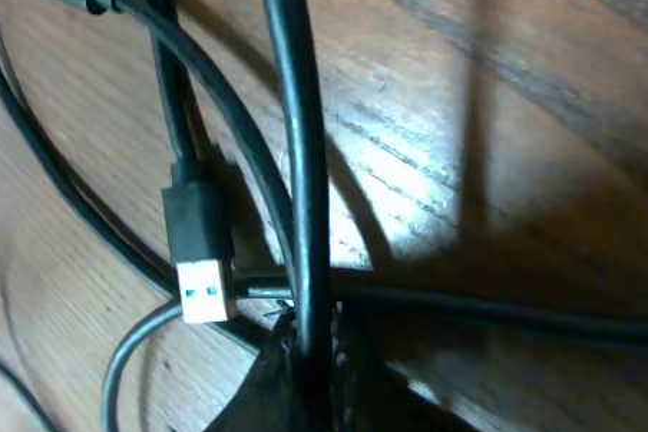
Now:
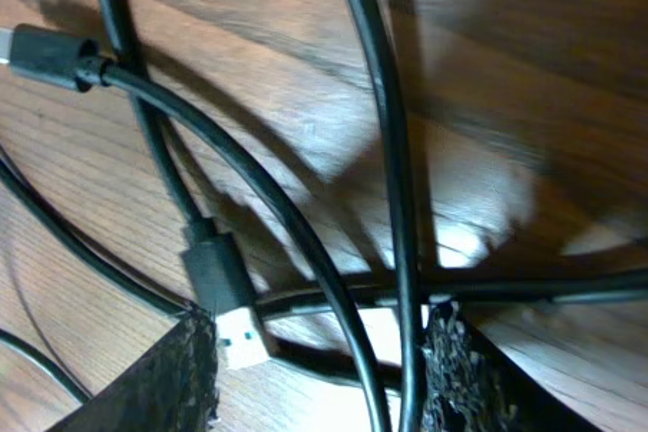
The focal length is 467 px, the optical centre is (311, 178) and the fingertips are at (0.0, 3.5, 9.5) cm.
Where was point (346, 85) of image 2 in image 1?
[443, 43]
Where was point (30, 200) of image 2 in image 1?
[25, 124]
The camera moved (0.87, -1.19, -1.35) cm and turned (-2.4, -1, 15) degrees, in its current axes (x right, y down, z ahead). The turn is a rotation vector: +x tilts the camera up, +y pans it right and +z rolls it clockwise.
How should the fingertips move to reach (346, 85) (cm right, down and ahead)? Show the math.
In image 1: (443, 43)
Lens distortion: small
Corrected for the turn = (443, 43) rotated by (2.4, 1, -15) degrees = (411, -10)
Parallax in y = -10 - 85 = -95 px
Pixels from centre = -10 - 178 = -188 px
Depth = (focal length * move down - pixels from centre * move ahead) / parallax = (467 * (-1.19) - (-188) * (-1.35)) / (-95) = (-555.73 - 253.8) / (-95) = -809.53 / (-95) = 8.5 cm
Right of the camera = (x - centre x) * depth / focal length = (346 - 311) * 8.5 / 467 = 0.6 cm
Down from the camera = (y - centre y) * depth / focal length = (85 - 178) * 8.5 / 467 = -1.7 cm
From the fingertips = (right, down, depth) - fingertips = (0.6, -1.7, 8.5) - (0.0, 3.5, 9.5) = (0.6, -5.2, -1.0) cm
Between the fingers? no
